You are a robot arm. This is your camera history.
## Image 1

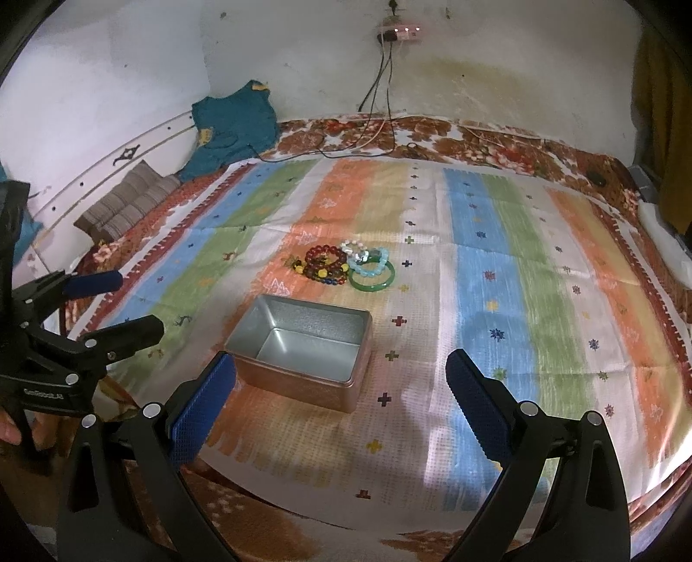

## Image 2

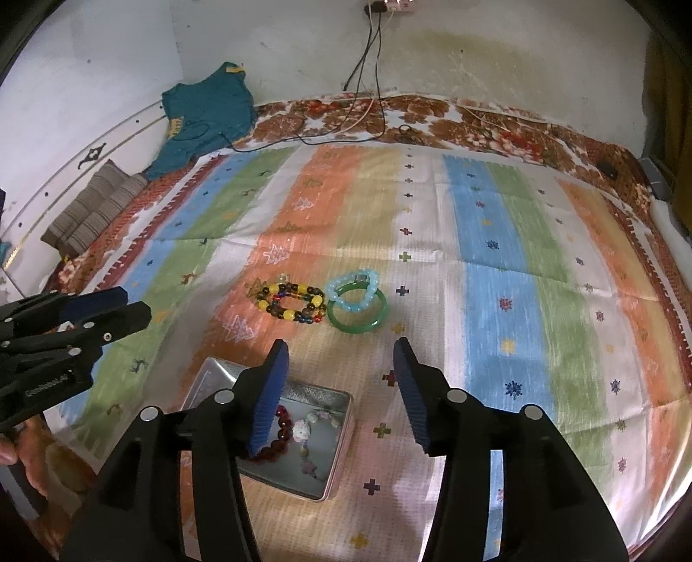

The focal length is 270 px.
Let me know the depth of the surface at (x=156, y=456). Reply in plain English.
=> By my estimate, the surface at (x=156, y=456) is 45 millimetres from the camera.
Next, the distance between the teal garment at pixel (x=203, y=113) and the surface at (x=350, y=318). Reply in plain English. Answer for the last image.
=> A straight line from the teal garment at pixel (x=203, y=113) to the surface at (x=350, y=318) would be 982 millimetres long.
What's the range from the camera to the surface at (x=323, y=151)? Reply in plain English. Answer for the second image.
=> Seen from the camera, the surface at (x=323, y=151) lies at a depth of 611 millimetres.
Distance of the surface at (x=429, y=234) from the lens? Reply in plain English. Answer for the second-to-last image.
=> The depth of the surface at (x=429, y=234) is 460 millimetres.
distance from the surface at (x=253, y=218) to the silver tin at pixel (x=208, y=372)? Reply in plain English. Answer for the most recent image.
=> Taking depth into account, the surface at (x=253, y=218) and the silver tin at pixel (x=208, y=372) are 315 millimetres apart.
